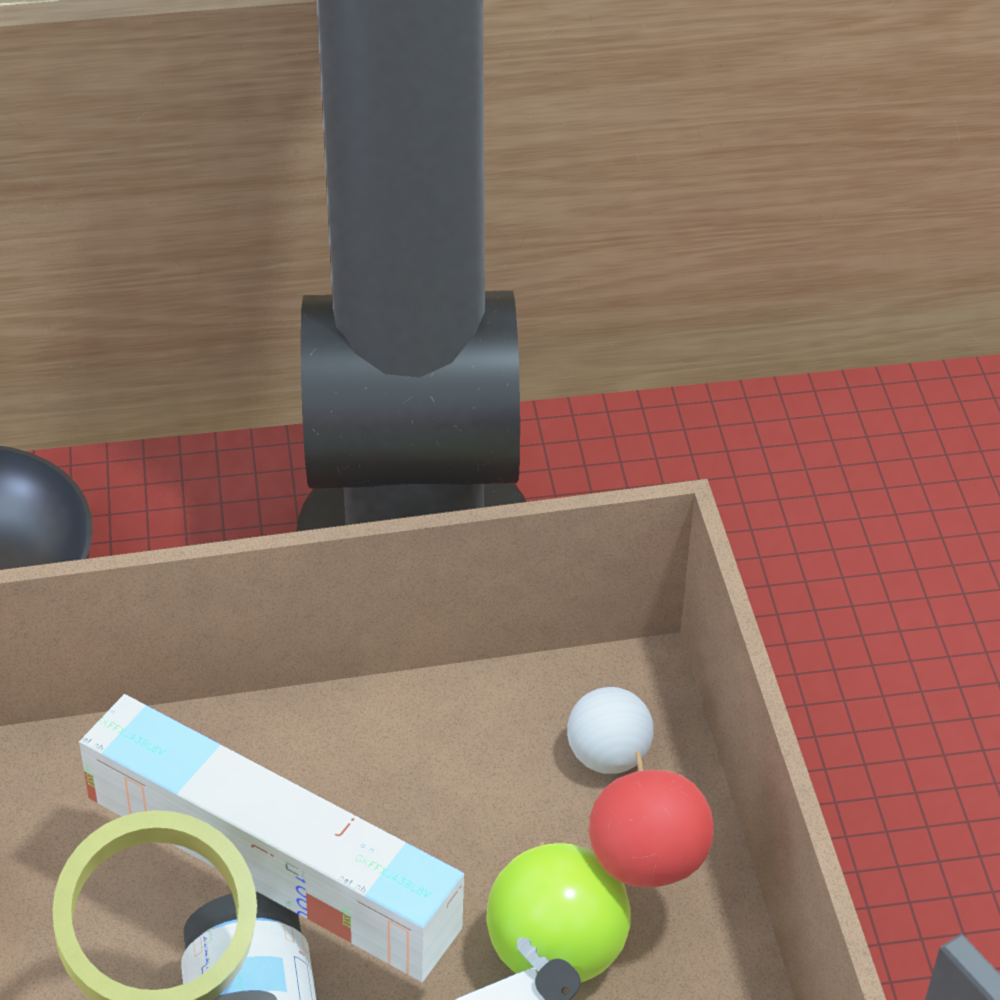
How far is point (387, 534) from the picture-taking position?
1.182 m

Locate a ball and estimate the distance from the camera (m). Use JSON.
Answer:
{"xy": [610, 730], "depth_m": 1.186}

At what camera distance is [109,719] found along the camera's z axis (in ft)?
3.633

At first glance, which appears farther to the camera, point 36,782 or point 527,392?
point 527,392

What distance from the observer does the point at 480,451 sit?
118.4cm

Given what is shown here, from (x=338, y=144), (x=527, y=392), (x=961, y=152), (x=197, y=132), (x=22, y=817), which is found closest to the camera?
(x=338, y=144)

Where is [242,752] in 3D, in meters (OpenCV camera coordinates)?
(-0.142, 0.139, 1.226)

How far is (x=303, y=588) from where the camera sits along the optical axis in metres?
1.200

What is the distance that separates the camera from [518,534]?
1.201 meters

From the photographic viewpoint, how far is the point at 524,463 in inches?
54.50

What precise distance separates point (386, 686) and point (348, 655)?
3.0 centimetres

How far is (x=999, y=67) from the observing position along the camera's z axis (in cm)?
133.2

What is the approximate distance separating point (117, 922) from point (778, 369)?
597 mm

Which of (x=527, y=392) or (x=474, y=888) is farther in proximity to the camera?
(x=527, y=392)

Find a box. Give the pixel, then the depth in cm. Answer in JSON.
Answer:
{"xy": [281, 836], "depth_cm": 106.1}

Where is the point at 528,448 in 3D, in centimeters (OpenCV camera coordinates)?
(1.8, -3.2, 139.3)

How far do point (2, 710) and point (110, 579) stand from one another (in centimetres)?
11.9

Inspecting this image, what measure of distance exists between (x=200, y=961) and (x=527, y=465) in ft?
1.400

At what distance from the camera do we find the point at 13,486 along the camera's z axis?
1338 millimetres
